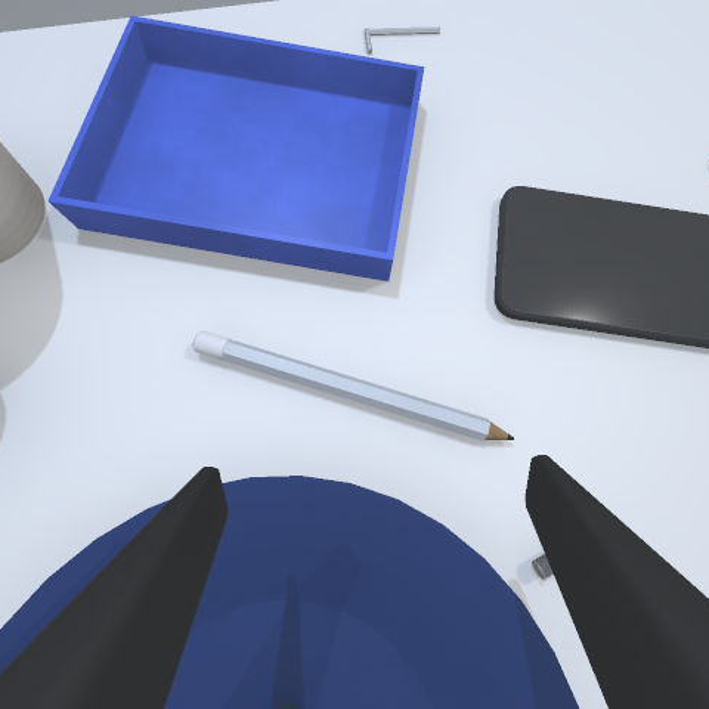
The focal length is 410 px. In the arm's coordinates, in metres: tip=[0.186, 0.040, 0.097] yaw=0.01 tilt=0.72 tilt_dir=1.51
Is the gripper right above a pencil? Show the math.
Pencil: at (347, 387)
Spot straight below the gripper: (365, 479)
Error right in the image ~ -0.007 m
Error up in the image ~ 0.039 m
Image right, in the arm's axes = (cos(yaw), sin(yaw)) = (cos(0.01), sin(0.01)) = (1.000, 0.010)
Image up, in the arm's axes = (-sin(yaw), cos(yaw)) = (-0.010, 1.000)
Move = error right * image right + error up * image up = -0.007 * (1.000, 0.010) + 0.039 * (-0.010, 1.000) = (-0.007, 0.039) m
Target = tip + move = (0.186, 0.040) + (-0.007, 0.039) = (0.179, 0.079) m
Distance to move = sqrt((-0.007)**2 + 0.039**2) = 0.040 m
Lined up (within 0.02 m)? 0.040 >= 0.02, so no
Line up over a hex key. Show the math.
Hex key: at (396, 33)
Spot straight below the gripper: (365, 479)
Error right in the image ~ 0.027 m
Error up in the image ~ 0.256 m
Image right, in the arm's axes = (cos(yaw), sin(yaw)) = (cos(0.01), sin(0.01)) = (1.000, 0.010)
Image up, in the arm's axes = (-sin(yaw), cos(yaw)) = (-0.010, 1.000)
Move = error right * image right + error up * image up = 0.027 * (1.000, 0.010) + 0.256 * (-0.010, 1.000) = (0.024, 0.256) m
Target = tip + move = (0.186, 0.040) + (0.024, 0.256) = (0.210, 0.296) m
Distance to move = sqrt(0.024**2 + 0.256**2) = 0.257 m
Lined up already (within 0.02 m)? 0.257 >= 0.02, so no
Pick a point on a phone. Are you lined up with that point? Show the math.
Phone: at (647, 273)
Spot straight below the gripper: (365, 479)
Error right in the image ~ 0.142 m
Error up in the image ~ 0.093 m
Image right, in the arm's axes = (cos(yaw), sin(yaw)) = (cos(0.01), sin(0.01)) = (1.000, 0.010)
Image up, in the arm's axes = (-sin(yaw), cos(yaw)) = (-0.010, 1.000)
Move = error right * image right + error up * image up = 0.142 * (1.000, 0.010) + 0.093 * (-0.010, 1.000) = (0.141, 0.094) m
Target = tip + move = (0.186, 0.040) + (0.141, 0.094) = (0.327, 0.134) m
Distance to move = sqrt(0.141**2 + 0.094**2) = 0.169 m
Lined up (within 0.02 m)? 0.169 >= 0.02, so no
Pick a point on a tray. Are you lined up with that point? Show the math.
Tray: at (245, 149)
Spot straight below the gripper: (365, 479)
Error right in the image ~ -0.058 m
Error up in the image ~ 0.169 m
Image right, in the arm's axes = (cos(yaw), sin(yaw)) = (cos(0.01), sin(0.01)) = (1.000, 0.010)
Image up, in the arm's axes = (-sin(yaw), cos(yaw)) = (-0.010, 1.000)
Move = error right * image right + error up * image up = -0.058 * (1.000, 0.010) + 0.169 * (-0.010, 1.000) = (-0.060, 0.168) m
Target = tip + move = (0.186, 0.040) + (-0.060, 0.168) = (0.126, 0.208) m
Distance to move = sqrt((-0.060)**2 + 0.168**2) = 0.178 m
Lined up (within 0.02 m)? 0.178 >= 0.02, so no
